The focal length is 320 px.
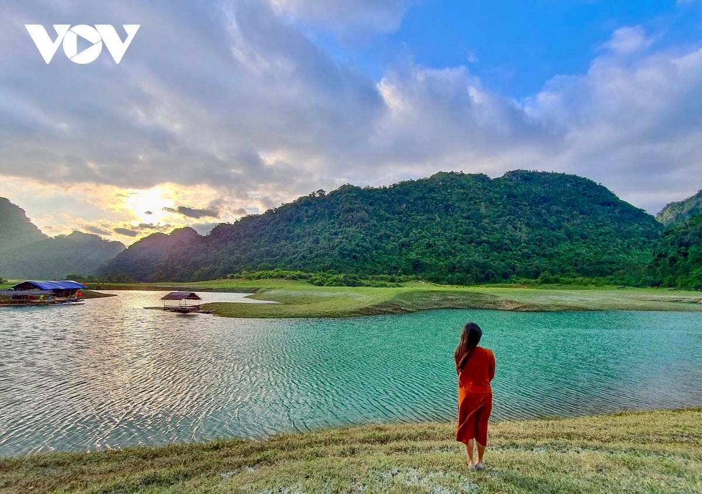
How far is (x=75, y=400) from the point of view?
13336 mm

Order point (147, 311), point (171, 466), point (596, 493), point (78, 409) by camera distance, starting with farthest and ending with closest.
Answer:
point (147, 311) > point (78, 409) > point (171, 466) > point (596, 493)

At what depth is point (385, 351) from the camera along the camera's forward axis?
23375 millimetres

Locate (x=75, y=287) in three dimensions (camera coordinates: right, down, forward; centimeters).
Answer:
(-5094, 740, 5844)

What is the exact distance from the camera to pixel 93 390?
571 inches

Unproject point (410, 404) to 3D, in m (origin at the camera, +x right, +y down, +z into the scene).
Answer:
(2.59, 6.82, 13.69)

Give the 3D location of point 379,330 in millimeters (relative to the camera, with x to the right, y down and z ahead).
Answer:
(2798, 8278, 31203)

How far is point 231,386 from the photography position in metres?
15.6

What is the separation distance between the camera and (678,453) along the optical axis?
771 cm

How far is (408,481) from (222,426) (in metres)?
7.63

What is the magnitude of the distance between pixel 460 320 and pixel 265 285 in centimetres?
5296

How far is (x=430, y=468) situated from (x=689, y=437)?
27.2ft

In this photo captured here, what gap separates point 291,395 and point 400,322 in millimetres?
23203

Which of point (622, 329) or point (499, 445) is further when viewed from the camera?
point (622, 329)

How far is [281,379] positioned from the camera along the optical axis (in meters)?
16.8

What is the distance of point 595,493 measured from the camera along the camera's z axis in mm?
5621

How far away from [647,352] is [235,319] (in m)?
38.6

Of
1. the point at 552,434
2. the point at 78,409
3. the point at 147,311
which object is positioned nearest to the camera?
the point at 552,434

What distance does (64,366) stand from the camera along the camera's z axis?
1798 centimetres

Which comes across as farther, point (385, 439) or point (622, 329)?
point (622, 329)

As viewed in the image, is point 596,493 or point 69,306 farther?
point 69,306

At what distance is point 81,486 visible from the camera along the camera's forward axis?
275 inches

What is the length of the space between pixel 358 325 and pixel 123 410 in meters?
23.9
